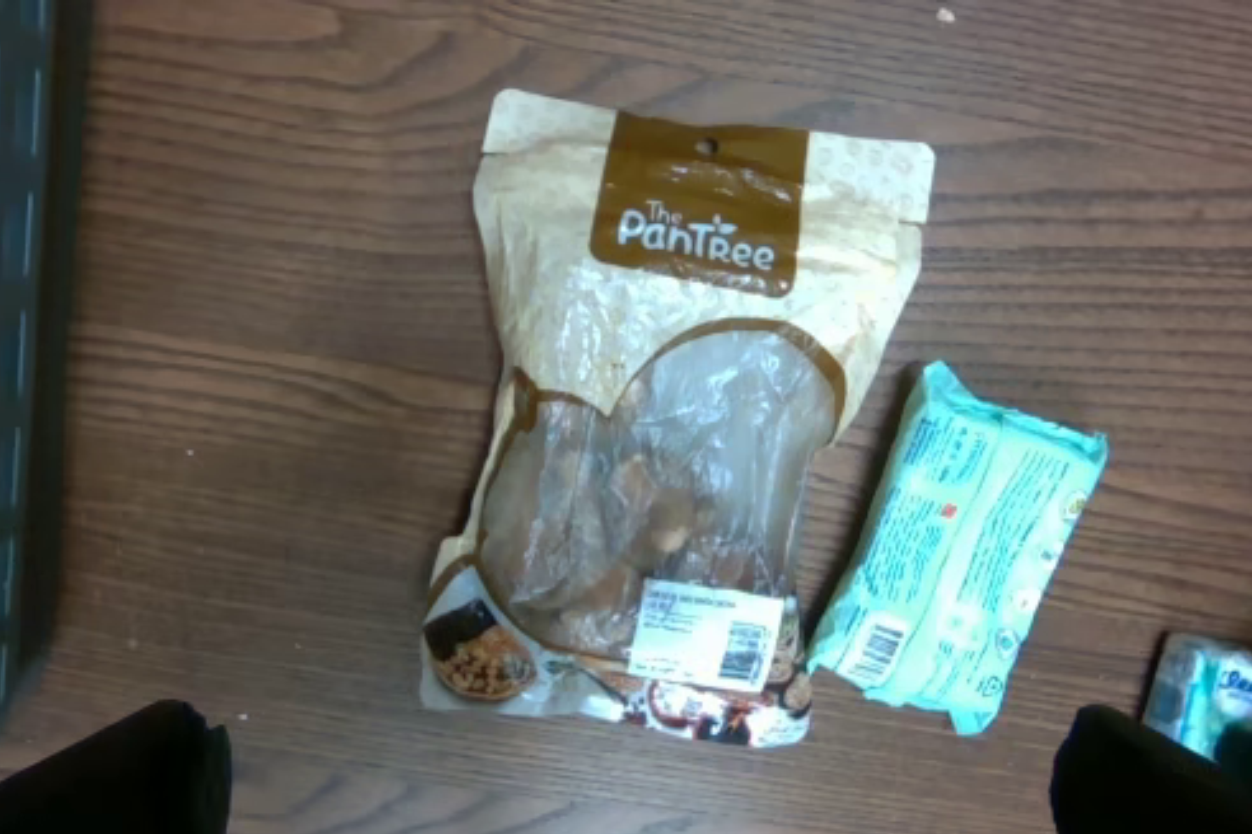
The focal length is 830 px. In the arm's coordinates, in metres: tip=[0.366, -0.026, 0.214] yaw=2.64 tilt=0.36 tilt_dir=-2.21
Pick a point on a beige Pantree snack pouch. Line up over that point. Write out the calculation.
Beige Pantree snack pouch: at (703, 250)
Where the gripper would land: (585, 499)
Offset right in the image ~ 0.040 m
Offset up in the image ~ 0.085 m
Image right, in the arm's axes = (cos(yaw), sin(yaw)) = (cos(2.64), sin(2.64)) = (-0.877, 0.481)
Image up, in the arm's axes = (-sin(yaw), cos(yaw)) = (-0.481, -0.877)
Move = offset right * image right + offset up * image up = 0.040 * (-0.877, 0.481) + 0.085 * (-0.481, -0.877) = (-0.076, -0.055) m
Target = tip + move = (0.366, -0.026) + (-0.076, -0.055) = (0.290, -0.081) m
Length of the move = sqrt((-0.076)**2 + (-0.055)**2) = 0.094 m
Lined up before the move (within 0.02 m)? 0.094 >= 0.02, so no
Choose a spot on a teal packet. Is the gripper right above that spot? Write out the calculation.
Teal packet: at (993, 471)
Where the gripper would land: (585, 499)
Offset right in the image ~ 0.145 m
Offset up in the image ~ 0.010 m
Image right, in the arm's axes = (cos(yaw), sin(yaw)) = (cos(2.64), sin(2.64)) = (-0.877, 0.481)
Image up, in the arm's axes = (-sin(yaw), cos(yaw)) = (-0.481, -0.877)
Move = offset right * image right + offset up * image up = 0.145 * (-0.877, 0.481) + 0.010 * (-0.481, -0.877) = (-0.132, 0.061) m
Target = tip + move = (0.366, -0.026) + (-0.132, 0.061) = (0.234, 0.035) m
Length of the move = sqrt((-0.132)**2 + 0.061**2) = 0.145 m
Lined up (within 0.02 m)? 0.145 >= 0.02, so no
